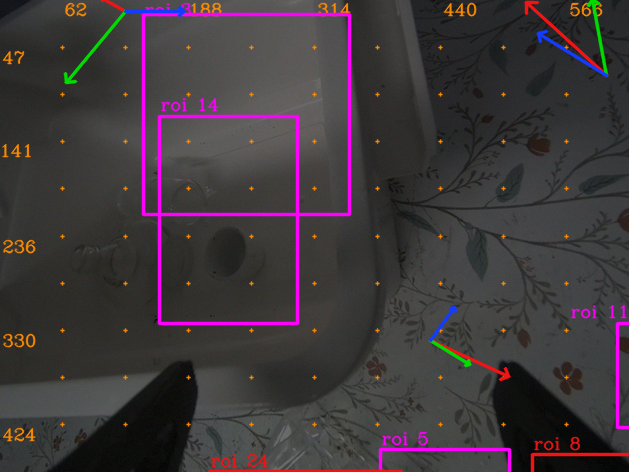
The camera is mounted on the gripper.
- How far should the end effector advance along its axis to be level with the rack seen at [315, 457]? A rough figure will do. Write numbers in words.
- Eight centimetres
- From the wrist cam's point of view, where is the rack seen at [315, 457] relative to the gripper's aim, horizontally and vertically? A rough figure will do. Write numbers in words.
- Left: two centimetres, then down: twenty centimetres
